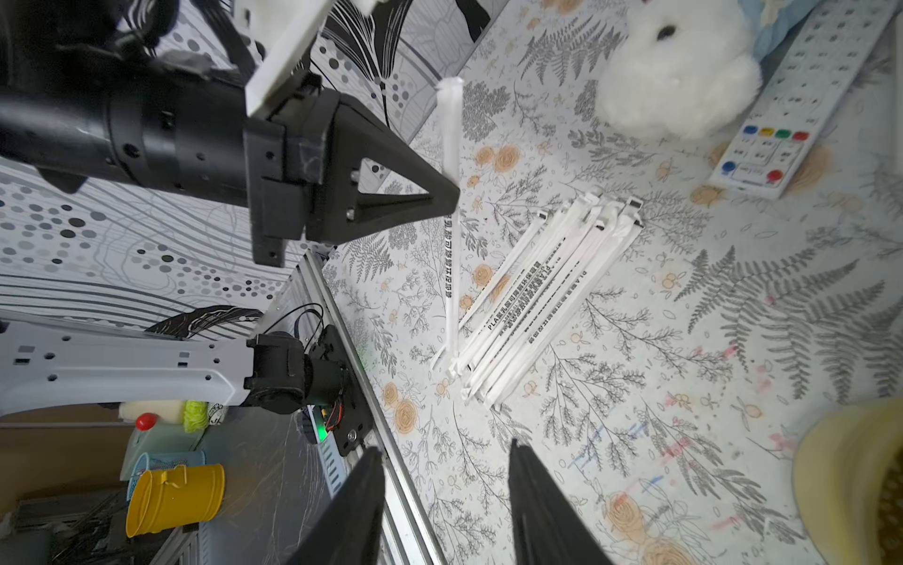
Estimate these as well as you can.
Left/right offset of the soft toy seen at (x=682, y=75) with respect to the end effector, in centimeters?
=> Right: 18.6 cm
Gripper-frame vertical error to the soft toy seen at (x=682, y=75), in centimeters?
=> Up: 11.3 cm
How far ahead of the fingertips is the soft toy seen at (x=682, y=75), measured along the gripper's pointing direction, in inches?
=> 9.2 in
